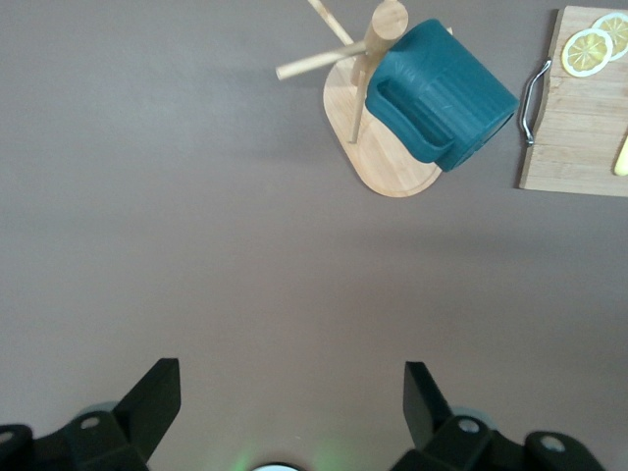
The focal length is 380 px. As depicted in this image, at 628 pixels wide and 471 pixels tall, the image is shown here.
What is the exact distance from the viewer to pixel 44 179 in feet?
1.916

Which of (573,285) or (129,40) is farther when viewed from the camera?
(573,285)

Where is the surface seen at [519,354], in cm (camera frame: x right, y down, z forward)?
(34.5, 19.6, 64.4)

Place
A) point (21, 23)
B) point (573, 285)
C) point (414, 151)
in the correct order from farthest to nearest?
1. point (573, 285)
2. point (21, 23)
3. point (414, 151)

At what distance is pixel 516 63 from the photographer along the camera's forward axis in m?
0.523

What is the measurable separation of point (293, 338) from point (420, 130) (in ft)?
1.500

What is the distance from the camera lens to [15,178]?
585 mm

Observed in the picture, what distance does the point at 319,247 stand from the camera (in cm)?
60.2

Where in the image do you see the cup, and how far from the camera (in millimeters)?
(446, 93), 282 millimeters

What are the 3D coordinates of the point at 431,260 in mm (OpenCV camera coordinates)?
(181, 33, 603)

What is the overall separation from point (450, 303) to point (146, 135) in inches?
21.34

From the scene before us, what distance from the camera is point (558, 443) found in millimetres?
95

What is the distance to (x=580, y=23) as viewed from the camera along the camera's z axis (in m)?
0.493

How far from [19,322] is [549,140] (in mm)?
901

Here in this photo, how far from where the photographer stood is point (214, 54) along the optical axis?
0.530m

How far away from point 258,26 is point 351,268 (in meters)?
0.377

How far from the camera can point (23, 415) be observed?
70.7 cm
